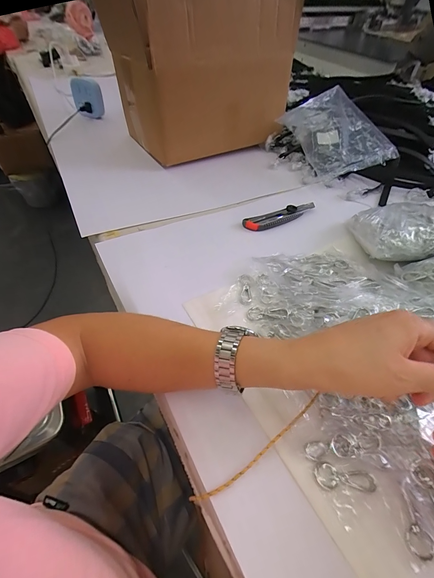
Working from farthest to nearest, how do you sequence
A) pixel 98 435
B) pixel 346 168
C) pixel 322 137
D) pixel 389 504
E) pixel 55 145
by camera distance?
pixel 55 145
pixel 322 137
pixel 346 168
pixel 98 435
pixel 389 504

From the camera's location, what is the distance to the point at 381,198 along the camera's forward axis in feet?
2.119

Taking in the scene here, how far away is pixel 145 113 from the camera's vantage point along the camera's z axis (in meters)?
0.825

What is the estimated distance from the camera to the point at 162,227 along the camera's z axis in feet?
1.718

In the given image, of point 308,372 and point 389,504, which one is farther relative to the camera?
point 389,504

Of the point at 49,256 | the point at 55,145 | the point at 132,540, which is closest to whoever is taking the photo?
the point at 132,540

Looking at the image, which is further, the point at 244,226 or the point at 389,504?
the point at 244,226

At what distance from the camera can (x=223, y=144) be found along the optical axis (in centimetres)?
95.8

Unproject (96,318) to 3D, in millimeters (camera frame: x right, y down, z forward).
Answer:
(-134, 33, 315)

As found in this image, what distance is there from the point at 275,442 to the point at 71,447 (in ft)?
1.653

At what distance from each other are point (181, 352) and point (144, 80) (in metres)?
0.656

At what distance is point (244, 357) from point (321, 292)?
0.657 feet

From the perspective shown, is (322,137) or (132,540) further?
(322,137)

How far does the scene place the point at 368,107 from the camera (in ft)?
2.500

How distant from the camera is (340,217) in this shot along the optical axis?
60.3 cm

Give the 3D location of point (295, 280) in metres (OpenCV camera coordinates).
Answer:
(0.120, -0.013, 0.430)

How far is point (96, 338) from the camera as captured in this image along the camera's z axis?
11.53 inches

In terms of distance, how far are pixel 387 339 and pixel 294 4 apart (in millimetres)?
715

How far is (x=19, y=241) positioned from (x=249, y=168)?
1.375 metres

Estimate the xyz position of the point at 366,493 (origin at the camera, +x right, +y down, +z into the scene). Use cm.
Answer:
(14.1, 19.3, 26.6)

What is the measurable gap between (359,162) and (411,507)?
0.616 metres

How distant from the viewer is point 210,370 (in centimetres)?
29.4

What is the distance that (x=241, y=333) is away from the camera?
28.4 cm
